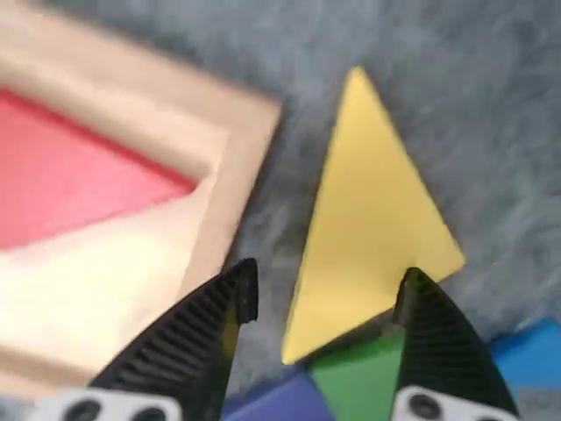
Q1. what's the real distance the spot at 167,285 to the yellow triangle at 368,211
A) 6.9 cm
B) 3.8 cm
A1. A

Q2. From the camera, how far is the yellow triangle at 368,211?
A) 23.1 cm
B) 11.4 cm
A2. B

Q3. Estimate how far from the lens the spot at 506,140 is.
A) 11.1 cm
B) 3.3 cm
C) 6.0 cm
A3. A

